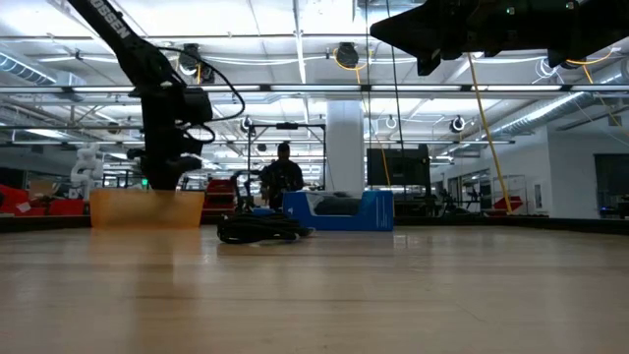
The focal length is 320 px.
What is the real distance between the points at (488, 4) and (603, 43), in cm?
18.7
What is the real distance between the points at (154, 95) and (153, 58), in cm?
6.4
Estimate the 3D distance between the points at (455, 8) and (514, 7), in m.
0.064
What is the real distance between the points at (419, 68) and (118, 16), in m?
0.496
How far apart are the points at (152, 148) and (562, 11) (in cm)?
62.4
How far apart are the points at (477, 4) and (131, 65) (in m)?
0.549
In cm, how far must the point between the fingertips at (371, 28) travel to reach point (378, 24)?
0.9
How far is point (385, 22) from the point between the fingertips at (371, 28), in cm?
1.6
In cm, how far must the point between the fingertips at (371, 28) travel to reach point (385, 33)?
1.9
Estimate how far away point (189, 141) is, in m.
0.640
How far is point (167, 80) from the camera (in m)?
0.583
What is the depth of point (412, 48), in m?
0.366
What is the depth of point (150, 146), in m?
0.594
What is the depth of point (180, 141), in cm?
62.1
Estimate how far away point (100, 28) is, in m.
0.531
